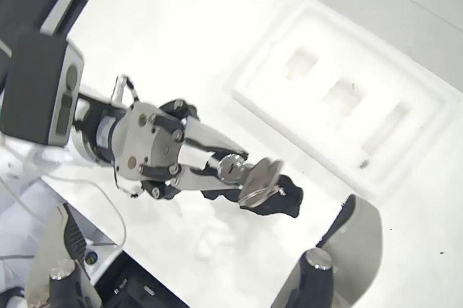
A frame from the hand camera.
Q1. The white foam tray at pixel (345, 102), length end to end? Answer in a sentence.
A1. I'd put the white foam tray at pixel (345, 102) at 32.1 cm.

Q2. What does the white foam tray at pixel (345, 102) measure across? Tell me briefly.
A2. Close to 22.0 cm.

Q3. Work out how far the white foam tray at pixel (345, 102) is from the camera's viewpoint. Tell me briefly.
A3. Roughly 38.0 cm.

